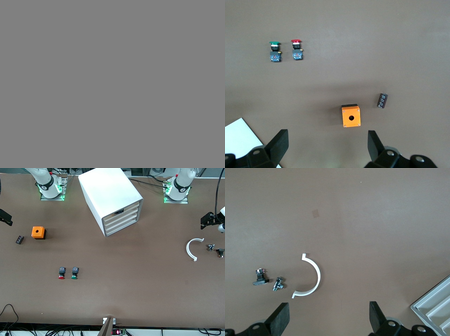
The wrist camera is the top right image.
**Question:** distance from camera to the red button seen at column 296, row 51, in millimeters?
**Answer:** 540 mm.

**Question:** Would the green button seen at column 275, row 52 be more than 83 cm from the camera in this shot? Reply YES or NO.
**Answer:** NO.

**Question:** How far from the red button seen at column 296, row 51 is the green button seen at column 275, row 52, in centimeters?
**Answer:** 9 cm.

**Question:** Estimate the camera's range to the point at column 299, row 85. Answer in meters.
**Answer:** 0.59 m.

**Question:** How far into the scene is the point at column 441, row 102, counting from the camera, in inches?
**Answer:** 25 in.

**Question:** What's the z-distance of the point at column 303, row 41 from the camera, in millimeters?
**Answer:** 562 mm.

